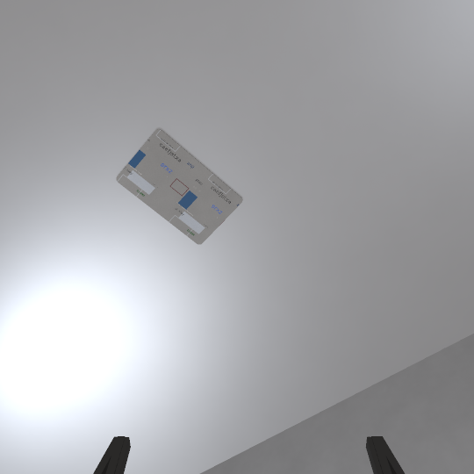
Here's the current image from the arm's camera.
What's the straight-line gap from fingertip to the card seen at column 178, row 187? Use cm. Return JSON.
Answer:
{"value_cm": 25.6}
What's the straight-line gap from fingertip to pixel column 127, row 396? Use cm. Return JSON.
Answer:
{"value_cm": 35.0}
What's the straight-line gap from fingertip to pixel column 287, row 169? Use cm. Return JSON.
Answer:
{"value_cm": 25.7}
